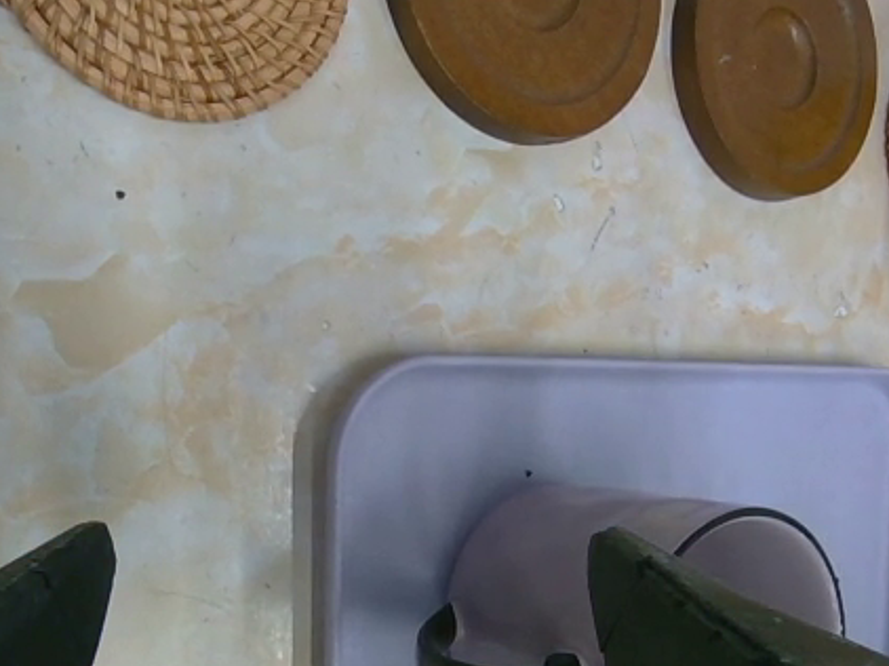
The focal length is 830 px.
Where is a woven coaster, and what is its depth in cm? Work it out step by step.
Location: (192, 28)
Edges: (26, 28), (338, 28)
Apparent span = 338 - 26 = 312 px
Physical span ≈ 8.8 cm
Depth = focal length · physical span / apparent span = 830 · 8.8 / 312 = 23.4 cm
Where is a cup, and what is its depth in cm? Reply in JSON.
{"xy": [519, 608], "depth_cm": 23.5}
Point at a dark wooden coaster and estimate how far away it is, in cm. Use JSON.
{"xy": [529, 30], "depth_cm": 27.0}
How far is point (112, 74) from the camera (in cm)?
21.6
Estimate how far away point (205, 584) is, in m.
0.242
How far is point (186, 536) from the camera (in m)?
0.238
